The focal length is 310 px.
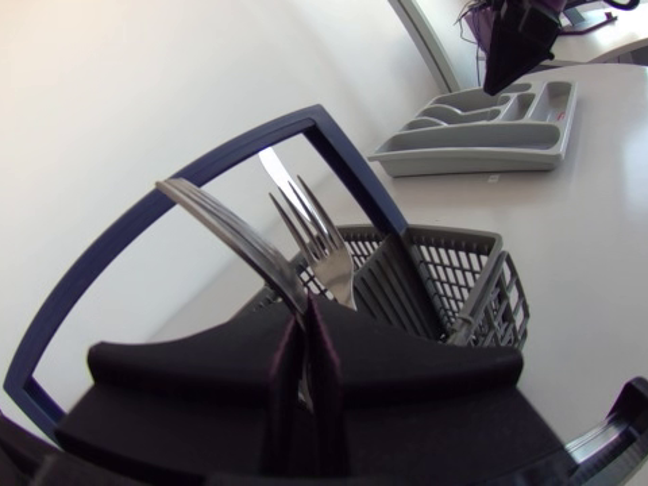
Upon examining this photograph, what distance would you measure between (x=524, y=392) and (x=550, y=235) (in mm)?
159

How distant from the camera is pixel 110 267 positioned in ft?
1.750

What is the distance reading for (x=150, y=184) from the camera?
1.880 ft

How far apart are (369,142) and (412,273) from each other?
31.08 inches

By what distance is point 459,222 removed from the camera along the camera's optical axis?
34.5cm

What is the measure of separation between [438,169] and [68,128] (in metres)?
0.735

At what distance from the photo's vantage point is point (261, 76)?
685mm

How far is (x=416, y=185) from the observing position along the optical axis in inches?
18.91

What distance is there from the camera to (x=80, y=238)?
1.619 feet

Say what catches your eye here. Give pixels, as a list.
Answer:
- fork [316, 246]

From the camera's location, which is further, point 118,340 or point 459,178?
point 118,340

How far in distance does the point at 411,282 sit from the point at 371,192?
0.059 meters

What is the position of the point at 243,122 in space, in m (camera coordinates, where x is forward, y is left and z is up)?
(0.675, 0.191, 0.289)

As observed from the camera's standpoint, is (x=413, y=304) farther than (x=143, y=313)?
No

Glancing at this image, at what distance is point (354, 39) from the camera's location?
2.748ft

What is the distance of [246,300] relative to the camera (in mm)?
493

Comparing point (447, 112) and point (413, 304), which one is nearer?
point (413, 304)

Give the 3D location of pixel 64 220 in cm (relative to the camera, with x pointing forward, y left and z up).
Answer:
(46.8, 54.0, 3.5)
